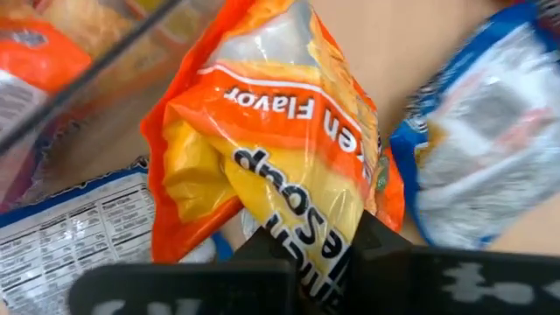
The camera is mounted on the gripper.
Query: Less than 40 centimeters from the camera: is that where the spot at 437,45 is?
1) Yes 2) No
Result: 1
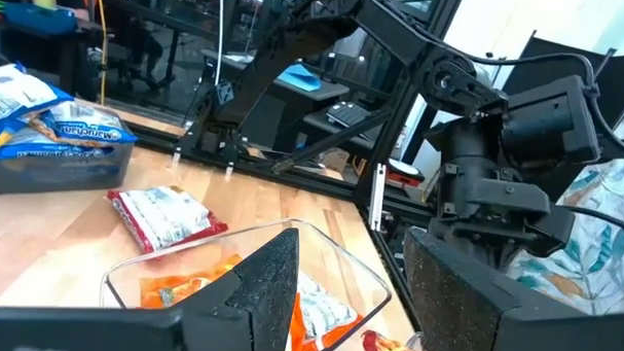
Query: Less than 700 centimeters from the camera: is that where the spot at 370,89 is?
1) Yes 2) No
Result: 1
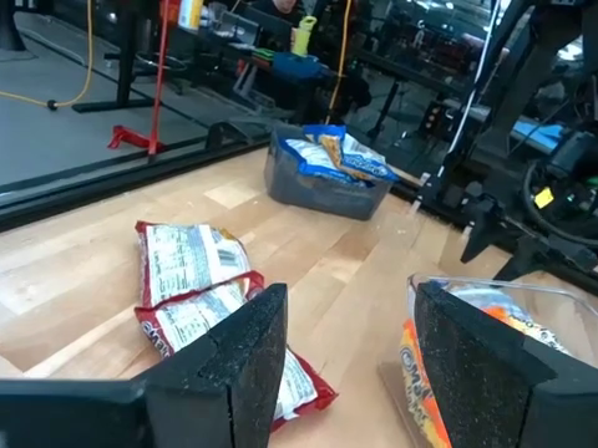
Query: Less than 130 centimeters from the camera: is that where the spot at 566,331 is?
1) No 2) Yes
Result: 2
